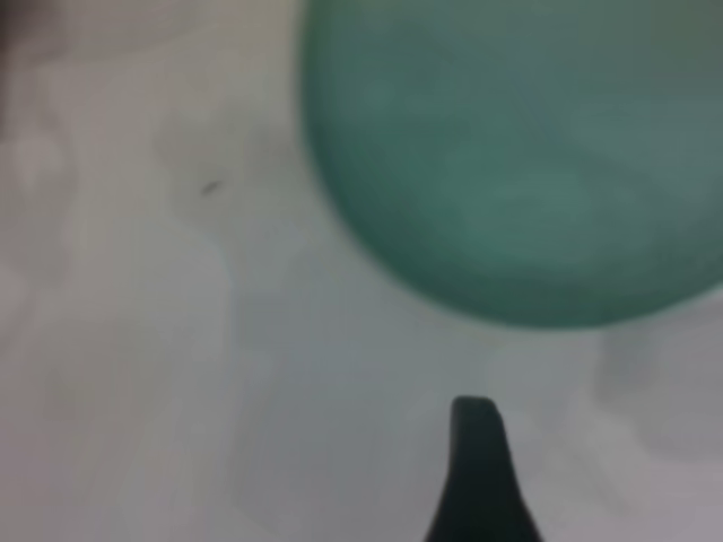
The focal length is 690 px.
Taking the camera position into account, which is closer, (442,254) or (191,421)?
(442,254)

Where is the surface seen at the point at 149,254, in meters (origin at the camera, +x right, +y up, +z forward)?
(-0.101, 0.011, 0.339)

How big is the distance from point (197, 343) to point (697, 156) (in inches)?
8.87

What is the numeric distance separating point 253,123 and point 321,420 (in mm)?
137

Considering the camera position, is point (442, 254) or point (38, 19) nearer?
point (442, 254)

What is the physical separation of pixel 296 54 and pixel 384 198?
7.8 centimetres

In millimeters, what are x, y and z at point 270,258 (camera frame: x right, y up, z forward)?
(-38, 9, 310)

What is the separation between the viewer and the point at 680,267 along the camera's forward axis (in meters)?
0.234

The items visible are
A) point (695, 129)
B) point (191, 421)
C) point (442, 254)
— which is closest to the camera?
point (695, 129)

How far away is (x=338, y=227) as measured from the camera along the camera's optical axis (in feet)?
0.969

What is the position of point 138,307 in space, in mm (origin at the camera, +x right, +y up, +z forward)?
(-108, -15, 343)

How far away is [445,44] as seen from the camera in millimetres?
268

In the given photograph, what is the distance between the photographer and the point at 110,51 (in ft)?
1.132

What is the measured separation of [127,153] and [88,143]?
0.026 m

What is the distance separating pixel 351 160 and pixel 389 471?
0.131m

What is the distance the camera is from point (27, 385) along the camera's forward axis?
1.235ft

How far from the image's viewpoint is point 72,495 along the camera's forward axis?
1.204 ft

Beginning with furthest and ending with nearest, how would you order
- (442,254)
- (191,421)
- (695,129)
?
1. (191,421)
2. (442,254)
3. (695,129)

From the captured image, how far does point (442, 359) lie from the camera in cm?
27.9

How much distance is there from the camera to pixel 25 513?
1.252 feet

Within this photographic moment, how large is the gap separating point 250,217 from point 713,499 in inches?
8.44

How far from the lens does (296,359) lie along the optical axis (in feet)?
1.007
